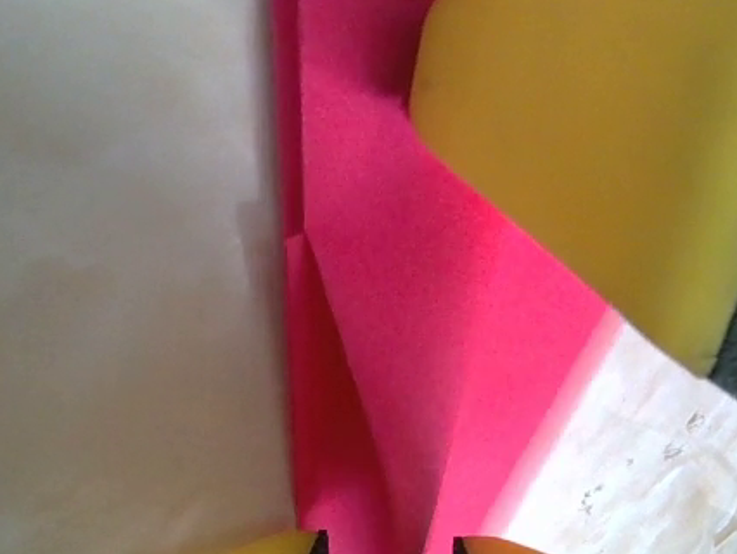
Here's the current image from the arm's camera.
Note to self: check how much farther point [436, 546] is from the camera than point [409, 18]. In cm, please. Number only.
4.2
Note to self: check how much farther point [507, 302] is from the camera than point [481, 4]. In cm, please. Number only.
4.3
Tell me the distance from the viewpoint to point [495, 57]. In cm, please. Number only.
6.3
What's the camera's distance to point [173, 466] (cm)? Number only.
8.0
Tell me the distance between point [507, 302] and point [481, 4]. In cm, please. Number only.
5.3
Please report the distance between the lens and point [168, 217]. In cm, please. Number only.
6.9
